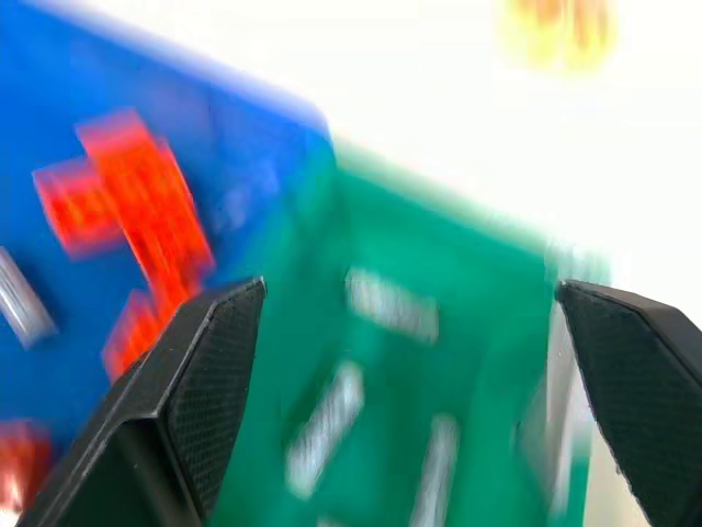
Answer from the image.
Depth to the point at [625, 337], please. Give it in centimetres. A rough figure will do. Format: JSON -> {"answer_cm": 8}
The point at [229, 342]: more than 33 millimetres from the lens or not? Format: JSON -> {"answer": true}
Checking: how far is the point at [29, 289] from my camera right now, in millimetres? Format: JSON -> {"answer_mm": 181}
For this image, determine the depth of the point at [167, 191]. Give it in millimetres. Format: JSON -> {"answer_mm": 205}
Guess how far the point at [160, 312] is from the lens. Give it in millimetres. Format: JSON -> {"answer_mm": 187}
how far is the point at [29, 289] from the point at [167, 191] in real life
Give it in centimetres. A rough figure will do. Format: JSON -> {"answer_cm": 7}
